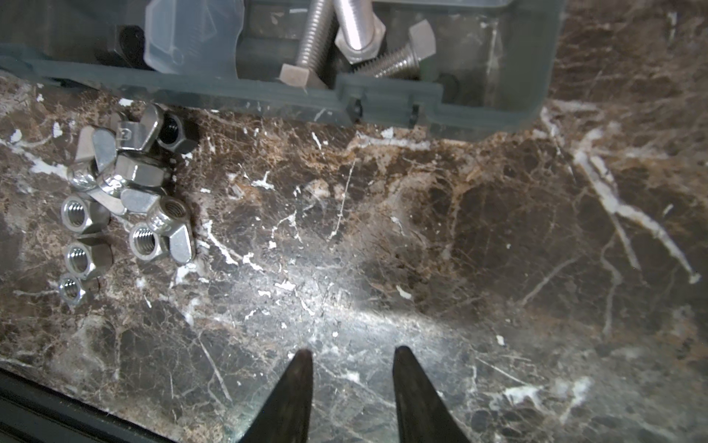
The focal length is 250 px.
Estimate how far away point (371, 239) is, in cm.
14.7
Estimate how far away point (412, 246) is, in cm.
14.4
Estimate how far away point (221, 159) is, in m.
0.160
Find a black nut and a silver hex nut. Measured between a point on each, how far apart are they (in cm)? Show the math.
Black nut: pixel (178, 139), depth ≈ 15.1 cm
Silver hex nut: pixel (84, 214), depth ≈ 16.7 cm
Gap in the image plane ≈ 8.5 cm
Depth gap = 16.7 - 15.1 = 1.6 cm
Distance = sqrt(gap in the image plane^2 + depth gap^2) = sqrt(8.5^2 + 1.6^2) = 8.6 cm
